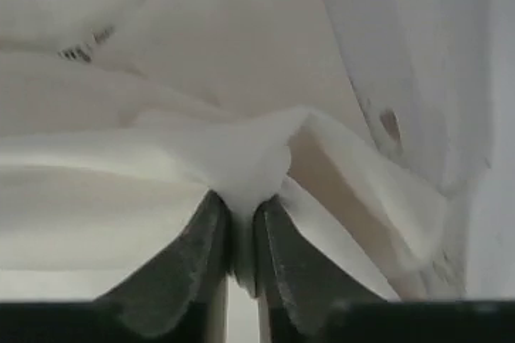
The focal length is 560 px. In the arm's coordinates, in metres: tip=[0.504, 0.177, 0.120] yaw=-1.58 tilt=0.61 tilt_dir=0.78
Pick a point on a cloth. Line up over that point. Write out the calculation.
Cloth: at (209, 84)
Spot straight below the gripper: (352, 78)
Gap right in the image ≈ -0.069 m
Gap up in the image ≈ -0.015 m
Image right, in the arm's axes = (cos(yaw), sin(yaw)) = (cos(-1.58), sin(-1.58)) = (-0.009, -1.000)
Image up, in the arm's axes = (-sin(yaw), cos(yaw)) = (1.000, -0.009)
Move = gap right · image right + gap up · image up = -0.069 · (-0.009, -1.000) + (-0.015) · (1.000, -0.009) = (-0.014, 0.069) m
Target = tip + move = (0.504, 0.177) + (-0.014, 0.069) = (0.490, 0.246) m
Distance to move = √((-0.014)² + 0.069²) = 0.070 m
Lined up before moving (within 0.02 m)? 0.070 ≥ 0.02, so no
